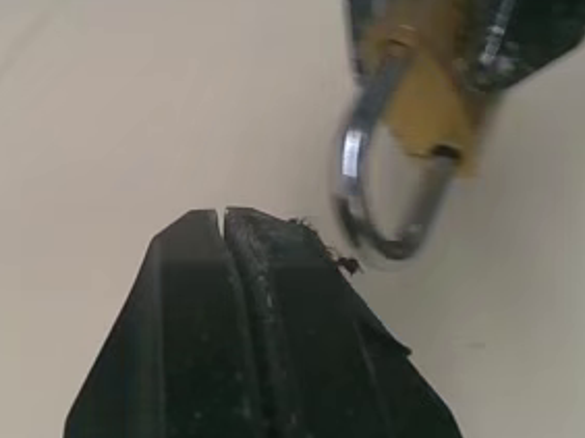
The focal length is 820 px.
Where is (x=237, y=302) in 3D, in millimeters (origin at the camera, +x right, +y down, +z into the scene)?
(-5, 7, 75)

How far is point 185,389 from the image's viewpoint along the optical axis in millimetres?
66

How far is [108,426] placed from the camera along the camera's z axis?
0.212ft

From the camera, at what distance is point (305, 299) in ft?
0.25

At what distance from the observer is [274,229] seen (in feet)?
0.28

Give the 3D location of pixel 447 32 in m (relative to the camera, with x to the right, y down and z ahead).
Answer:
(0.019, -0.024, 0.107)

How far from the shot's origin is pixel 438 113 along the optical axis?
0.11 meters

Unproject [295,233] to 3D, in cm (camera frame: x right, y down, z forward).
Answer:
(0.0, 0.1, 8.6)

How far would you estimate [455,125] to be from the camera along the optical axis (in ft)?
0.37

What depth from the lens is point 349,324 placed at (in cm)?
7.4

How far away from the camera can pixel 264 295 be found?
0.07 m

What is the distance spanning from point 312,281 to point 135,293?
0.054ft

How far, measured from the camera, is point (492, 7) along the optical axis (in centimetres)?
10.3
